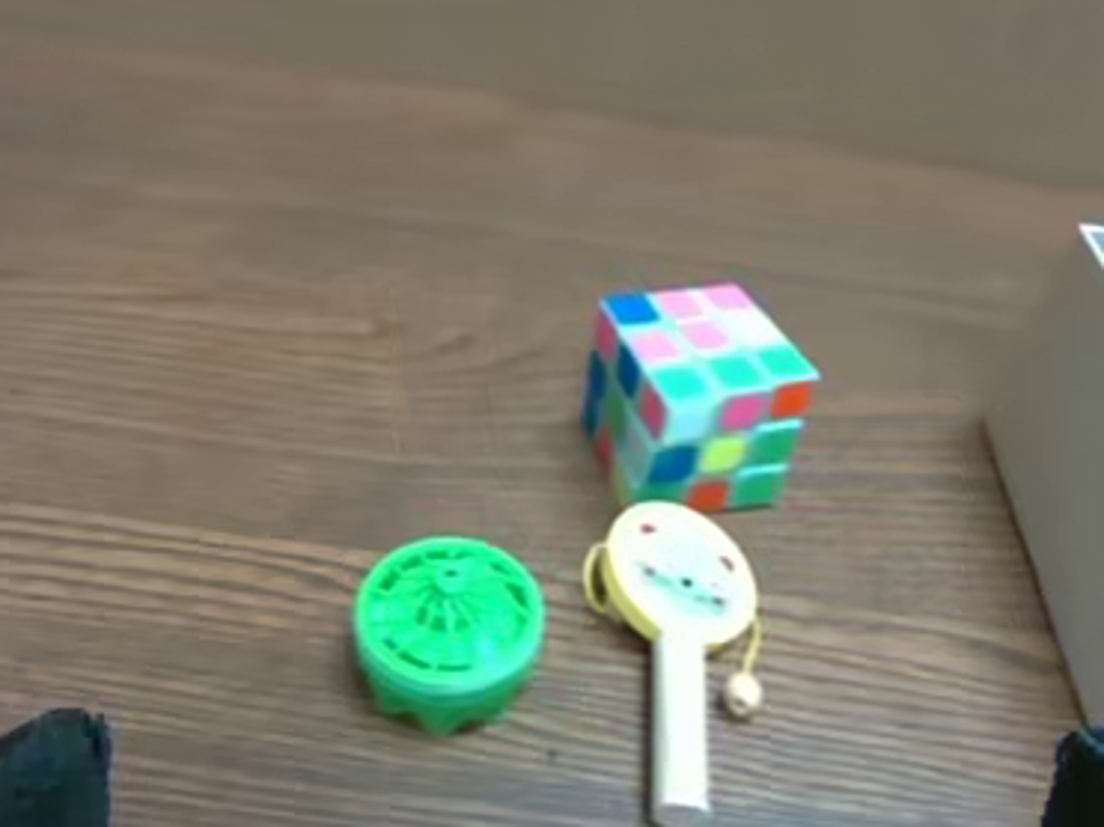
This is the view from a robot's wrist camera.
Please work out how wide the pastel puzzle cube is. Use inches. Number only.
3.0
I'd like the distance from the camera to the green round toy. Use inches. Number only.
10.4
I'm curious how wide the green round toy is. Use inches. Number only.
2.0
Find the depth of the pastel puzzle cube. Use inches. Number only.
11.9
